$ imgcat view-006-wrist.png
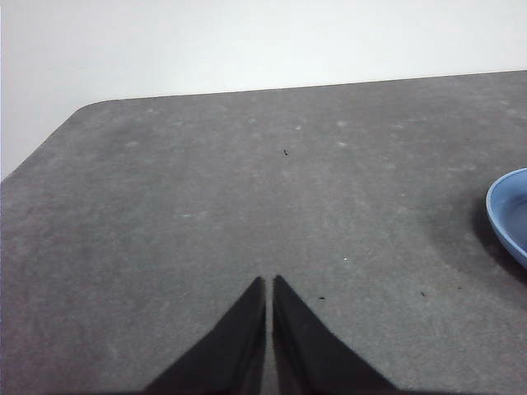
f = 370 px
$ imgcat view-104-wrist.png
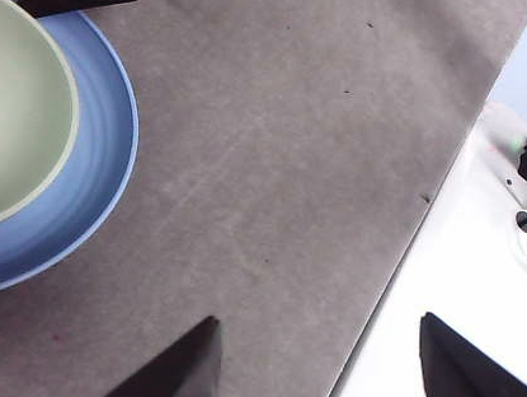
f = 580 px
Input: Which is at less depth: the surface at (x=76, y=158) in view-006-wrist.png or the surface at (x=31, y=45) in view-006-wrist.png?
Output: the surface at (x=76, y=158) in view-006-wrist.png
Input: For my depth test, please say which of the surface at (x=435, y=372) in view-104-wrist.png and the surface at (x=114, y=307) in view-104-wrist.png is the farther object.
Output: the surface at (x=114, y=307) in view-104-wrist.png
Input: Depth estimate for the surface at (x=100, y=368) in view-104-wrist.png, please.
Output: 31.3 cm
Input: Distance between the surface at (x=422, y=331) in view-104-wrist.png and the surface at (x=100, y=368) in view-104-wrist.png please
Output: 23.9 cm
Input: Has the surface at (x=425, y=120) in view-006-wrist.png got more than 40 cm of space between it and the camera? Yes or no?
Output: yes
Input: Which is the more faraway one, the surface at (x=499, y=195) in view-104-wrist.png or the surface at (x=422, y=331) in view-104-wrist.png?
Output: the surface at (x=499, y=195) in view-104-wrist.png
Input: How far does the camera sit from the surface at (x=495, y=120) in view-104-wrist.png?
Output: 52.0 cm
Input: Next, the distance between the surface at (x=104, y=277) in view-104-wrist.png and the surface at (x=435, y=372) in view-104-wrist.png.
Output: 25.8 cm
